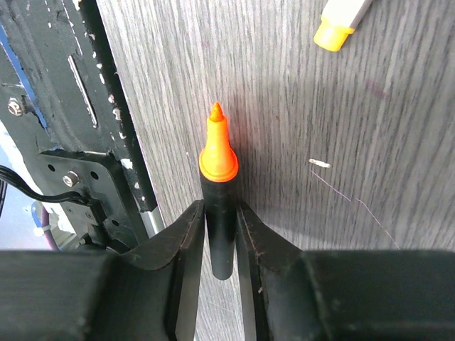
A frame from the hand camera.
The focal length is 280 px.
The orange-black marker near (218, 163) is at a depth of 11 cm.
